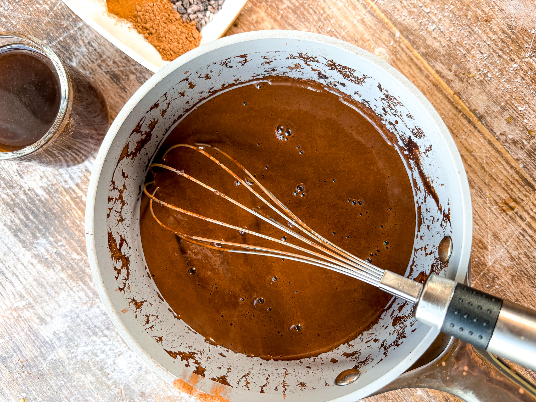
The metal wire whisk sits 234 millimeters from the camera.
Point (158, 219) sits 234 millimeters from the camera.
Judging by eye, point (368, 166) is 232 millimeters from the camera.
The brown liquid at (322, 207) and the metal wire whisk at (281, 211) sit about 23 millimeters from each other.
